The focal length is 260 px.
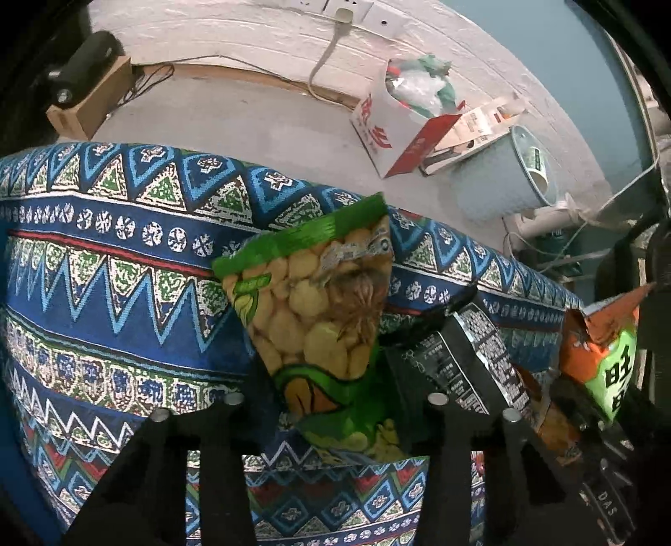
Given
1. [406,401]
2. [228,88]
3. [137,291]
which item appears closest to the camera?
[406,401]

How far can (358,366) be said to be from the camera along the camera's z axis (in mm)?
86

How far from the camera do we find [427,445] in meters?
0.06

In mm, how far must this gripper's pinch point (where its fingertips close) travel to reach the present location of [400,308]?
46

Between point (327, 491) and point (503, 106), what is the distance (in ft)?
2.54

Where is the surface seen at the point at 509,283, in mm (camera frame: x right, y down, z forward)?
(142, 1, 173)

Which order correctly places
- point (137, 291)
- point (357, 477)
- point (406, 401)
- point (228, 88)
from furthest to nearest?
point (228, 88)
point (357, 477)
point (137, 291)
point (406, 401)

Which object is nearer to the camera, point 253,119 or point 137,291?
point 137,291

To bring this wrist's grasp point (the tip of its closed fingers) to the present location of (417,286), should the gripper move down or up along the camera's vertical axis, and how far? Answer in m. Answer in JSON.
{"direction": "up", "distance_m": 0.033}

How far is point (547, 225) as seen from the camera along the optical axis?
2.316 ft

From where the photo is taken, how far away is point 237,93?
1.644ft

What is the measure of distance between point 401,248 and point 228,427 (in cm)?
11.7

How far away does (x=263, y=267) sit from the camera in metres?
0.10

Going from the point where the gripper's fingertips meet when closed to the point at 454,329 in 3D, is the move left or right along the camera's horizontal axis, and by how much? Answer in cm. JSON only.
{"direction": "right", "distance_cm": 6.8}

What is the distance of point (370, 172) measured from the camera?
23.69 inches

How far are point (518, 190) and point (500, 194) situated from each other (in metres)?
0.07

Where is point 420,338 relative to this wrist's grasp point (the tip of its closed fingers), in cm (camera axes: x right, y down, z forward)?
(4.8, -0.4, 0.3)

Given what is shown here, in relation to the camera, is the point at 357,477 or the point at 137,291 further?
the point at 357,477

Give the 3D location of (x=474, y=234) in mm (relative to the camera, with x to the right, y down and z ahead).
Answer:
(440, -150, 711)

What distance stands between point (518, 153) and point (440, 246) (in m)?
0.53

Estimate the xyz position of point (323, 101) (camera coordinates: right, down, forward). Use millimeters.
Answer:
(-29, -494, 576)

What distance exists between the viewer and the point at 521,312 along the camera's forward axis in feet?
0.60

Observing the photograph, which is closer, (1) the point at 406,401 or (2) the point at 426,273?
(1) the point at 406,401

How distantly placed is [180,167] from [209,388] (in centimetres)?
11.0

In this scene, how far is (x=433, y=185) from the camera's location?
0.67 metres

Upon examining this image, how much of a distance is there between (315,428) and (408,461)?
12.3cm

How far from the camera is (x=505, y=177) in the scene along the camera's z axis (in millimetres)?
491
